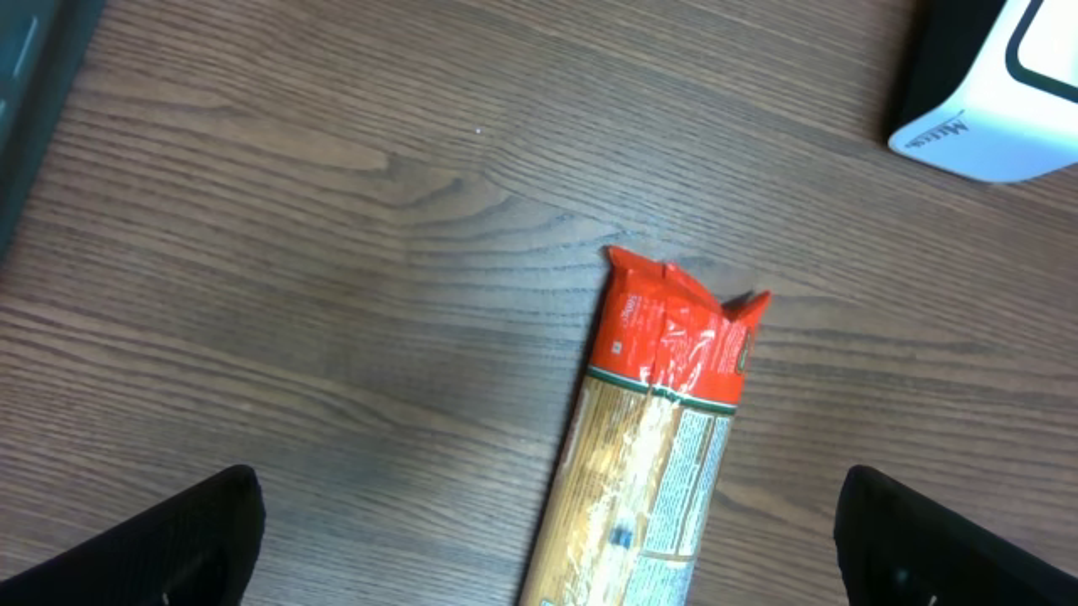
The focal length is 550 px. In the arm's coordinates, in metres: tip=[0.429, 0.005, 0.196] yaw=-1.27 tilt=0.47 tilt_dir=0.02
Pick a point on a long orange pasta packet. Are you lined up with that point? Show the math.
Long orange pasta packet: pixel (615, 552)
Spot straight below the gripper: (486, 366)
Error right in the image ≈ 0.064 m
Error up in the image ≈ -0.092 m
Image right, in the arm's axes = (cos(yaw), sin(yaw)) = (cos(-1.27), sin(-1.27)) = (0.296, -0.955)
Image up, in the arm's axes = (-sin(yaw), cos(yaw)) = (0.955, 0.296)
Move = error right * image right + error up * image up = 0.064 * (0.296, -0.955) + (-0.092) * (0.955, 0.296) = (-0.069, -0.088) m
Goal = tip + move = (0.429, 0.005) + (-0.069, -0.088) = (0.360, -0.083) m
Distance to move = sqrt((-0.069)^2 + (-0.088)^2) = 0.112 m
Lined up (within 0.02 m)? 0.112 >= 0.02, so no
